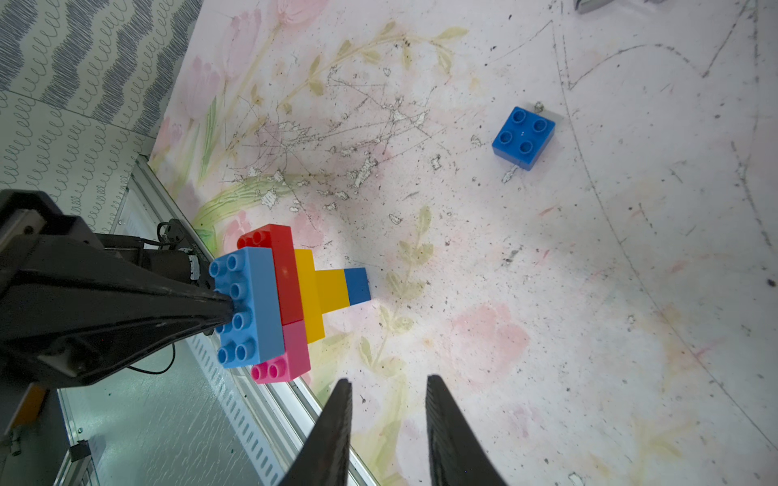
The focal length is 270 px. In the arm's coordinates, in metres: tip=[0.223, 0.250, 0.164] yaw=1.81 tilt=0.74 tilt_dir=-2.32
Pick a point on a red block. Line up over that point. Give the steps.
Red block: pixel (290, 290)
Going straight down, the gripper lands at: (467, 325)
Error right in the picture ~ -0.100 m
Error up in the picture ~ 0.029 m
Picture right, in the arm's axes = (cos(yaw), sin(yaw)) = (cos(1.81), sin(1.81)) = (-0.237, 0.972)
Picture up, in the arm's axes = (-sin(yaw), cos(yaw)) = (-0.972, -0.237)
Move = error right * picture right + error up * picture up = -0.100 * (-0.237, 0.972) + 0.029 * (-0.972, -0.237) = (-0.004, -0.104) m
Goal = tip + move = (0.223, 0.250) + (-0.004, -0.104) = (0.219, 0.146) m
Length of the move = sqrt((-0.004)**2 + (-0.104)**2) = 0.104 m
Already lined up (within 0.02 m)? 0.104 >= 0.02, so no
